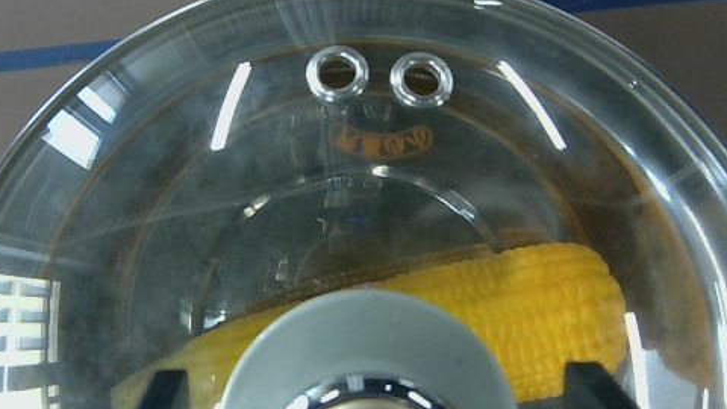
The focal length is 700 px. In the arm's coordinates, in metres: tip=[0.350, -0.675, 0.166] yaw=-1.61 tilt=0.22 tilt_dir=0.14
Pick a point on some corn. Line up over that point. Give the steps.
Corn: pixel (521, 314)
Spot straight below the gripper: (373, 388)
Gap right in the image ≈ 0.051 m
Gap up in the image ≈ 0.007 m
Image right, in the arm's axes = (cos(yaw), sin(yaw)) = (cos(-1.61), sin(-1.61)) = (-0.039, -0.999)
Image up, in the arm's axes = (-sin(yaw), cos(yaw)) = (0.999, -0.039)
Move = gap right * image right + gap up * image up = 0.051 * (-0.039, -0.999) + 0.007 * (0.999, -0.039) = (0.005, -0.051) m
Target = tip + move = (0.350, -0.675) + (0.005, -0.051) = (0.355, -0.726) m
Length of the move = sqrt(0.005^2 + (-0.051)^2) = 0.051 m
Lined up already (within 0.02 m)? 0.051 >= 0.02, so no
